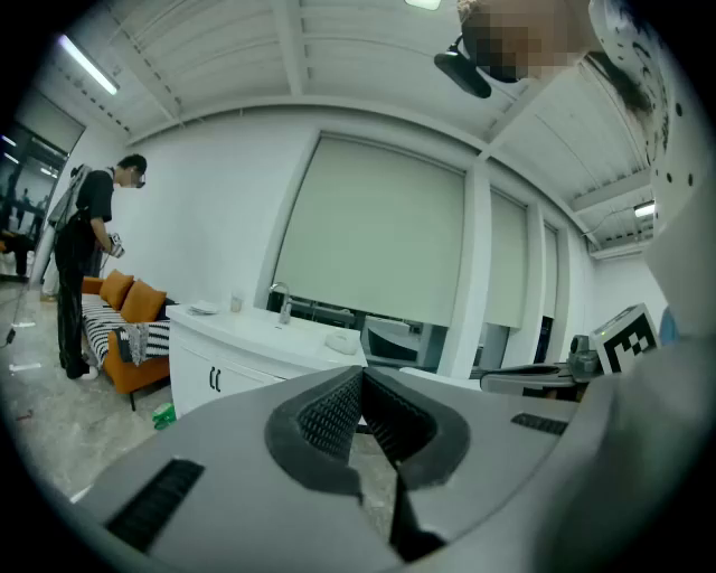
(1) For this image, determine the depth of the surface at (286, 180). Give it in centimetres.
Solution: 111.5 centimetres
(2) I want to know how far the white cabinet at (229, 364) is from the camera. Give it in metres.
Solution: 0.596 metres
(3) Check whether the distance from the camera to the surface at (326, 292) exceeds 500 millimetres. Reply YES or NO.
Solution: YES
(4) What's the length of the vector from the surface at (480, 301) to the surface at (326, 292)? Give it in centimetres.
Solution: 126.0 centimetres
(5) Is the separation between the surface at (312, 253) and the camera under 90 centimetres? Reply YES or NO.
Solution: NO
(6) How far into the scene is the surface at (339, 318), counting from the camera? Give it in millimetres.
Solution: 1828 millimetres
